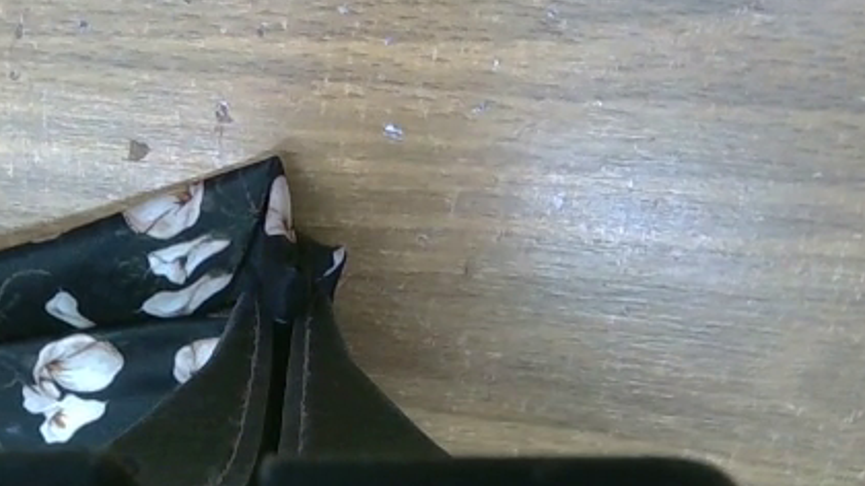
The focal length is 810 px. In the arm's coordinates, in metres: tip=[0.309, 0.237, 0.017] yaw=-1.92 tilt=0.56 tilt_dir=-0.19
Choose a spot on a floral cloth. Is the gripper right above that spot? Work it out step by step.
Floral cloth: at (42, 344)
Spot straight below the gripper: (295, 302)
Gap right in the image ≈ -0.051 m
Gap up in the image ≈ -0.010 m
Image right, in the arm's axes = (cos(yaw), sin(yaw)) = (cos(-1.92), sin(-1.92)) = (-0.342, -0.940)
Image up, in the arm's axes = (-sin(yaw), cos(yaw)) = (0.940, -0.342)
Move = gap right * image right + gap up * image up = -0.051 * (-0.342, -0.940) + (-0.010) * (0.940, -0.342) = (0.008, 0.051) m
New position = tip + move = (0.309, 0.237) + (0.008, 0.051) = (0.317, 0.288) m
Distance to move = sqrt(0.008^2 + 0.051^2) = 0.052 m
Lined up (within 0.02 m)? 0.052 >= 0.02, so no
